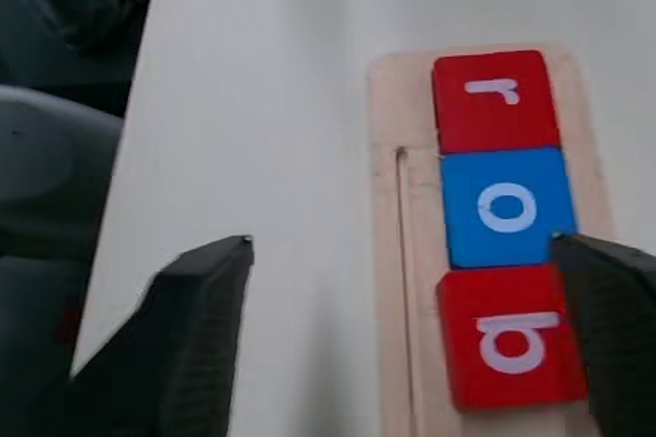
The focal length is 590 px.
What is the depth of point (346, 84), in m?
0.19
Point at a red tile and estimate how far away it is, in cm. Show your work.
Pixel: (494, 96)
Edges: (436, 107), (550, 97)
Apparent size = sqrt((550 - 436)**2 + (107 - 97)**2) = 114 px
Real size ~ 3.0 cm
Depth = focal length * real size / apparent size = 590 * 3.0 / 114 = 15.5 cm
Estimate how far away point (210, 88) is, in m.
0.20
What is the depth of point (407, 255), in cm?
15.8
